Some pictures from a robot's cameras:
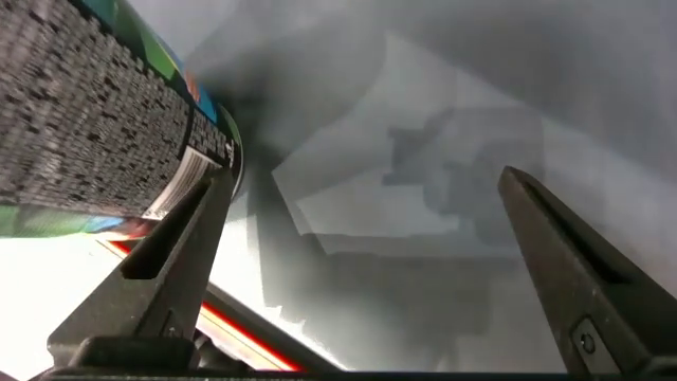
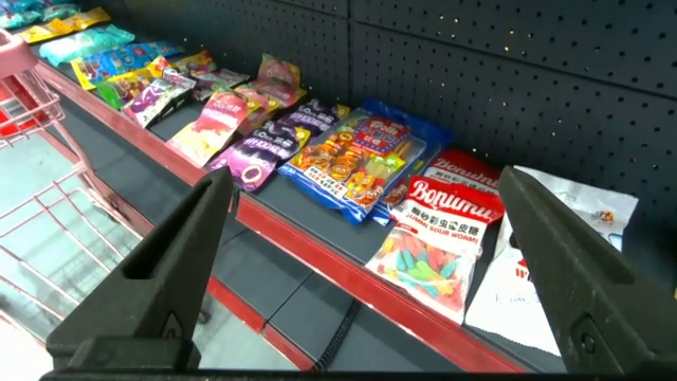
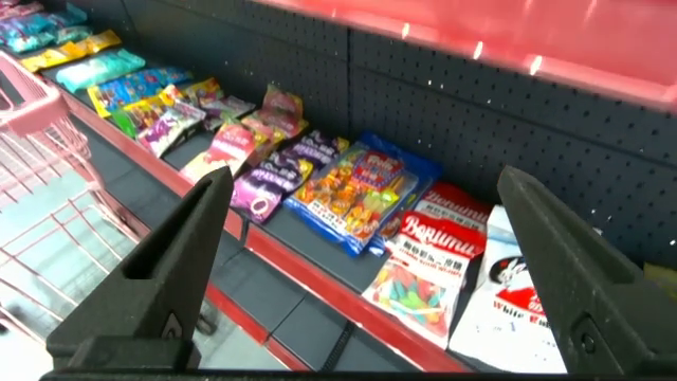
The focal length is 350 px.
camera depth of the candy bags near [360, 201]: 58.4 cm.
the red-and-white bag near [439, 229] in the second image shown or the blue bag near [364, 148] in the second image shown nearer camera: The red-and-white bag.
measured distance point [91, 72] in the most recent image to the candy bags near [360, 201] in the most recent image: 86.4 cm.
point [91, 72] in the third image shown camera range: 93.9 cm.
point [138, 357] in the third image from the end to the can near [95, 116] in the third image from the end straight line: 5.3 cm.
